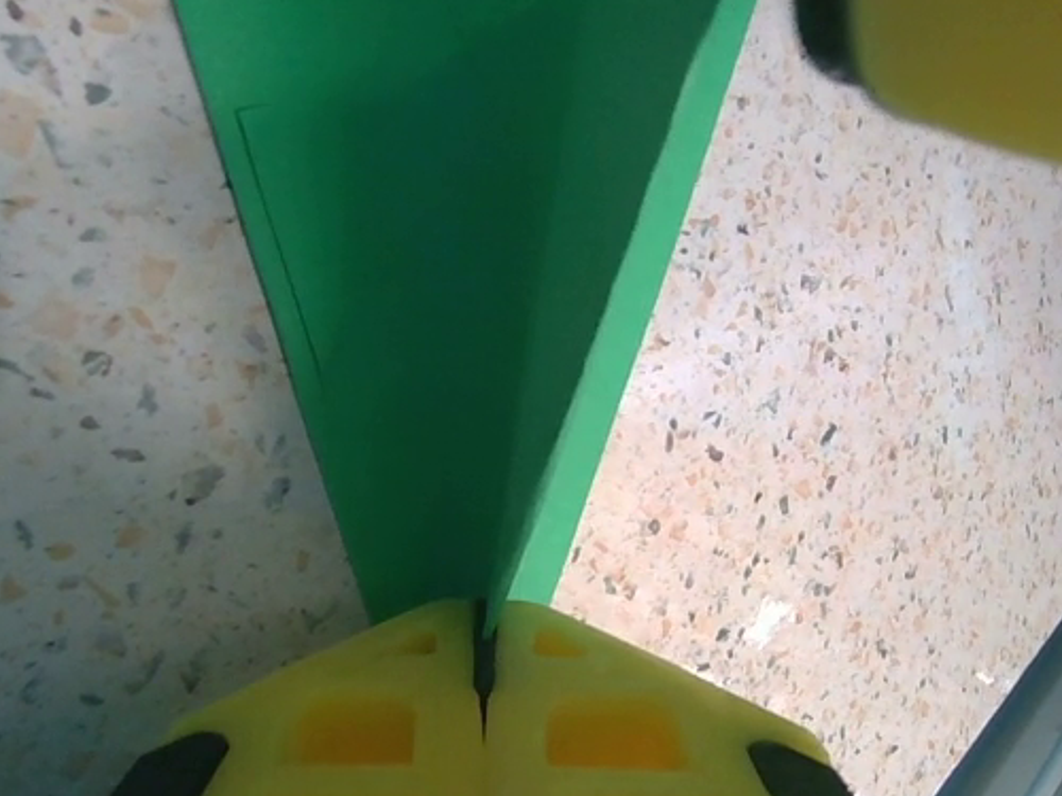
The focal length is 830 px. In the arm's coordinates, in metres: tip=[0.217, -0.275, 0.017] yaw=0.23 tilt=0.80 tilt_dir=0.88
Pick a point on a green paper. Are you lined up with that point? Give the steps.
Green paper: at (444, 35)
Spot straight below the gripper: (442, 625)
Offset right in the picture ≈ -0.002 m
Offset up in the picture ≈ 0.069 m
Picture right, in the arm's axes = (cos(yaw), sin(yaw)) = (cos(0.23), sin(0.23)) = (0.974, 0.228)
Picture up, in the arm's axes = (-sin(yaw), cos(yaw)) = (-0.228, 0.974)
Move = offset right * picture right + offset up * picture up = -0.002 * (0.974, 0.228) + 0.069 * (-0.228, 0.974) = (-0.018, 0.067) m
Goal = tip + move = (0.217, -0.275) + (-0.018, 0.067) = (0.199, -0.208) m
Length of the move = sqrt((-0.018)^2 + 0.067^2) = 0.069 m
Lined up (within 0.02 m)? 0.069 >= 0.02, so no
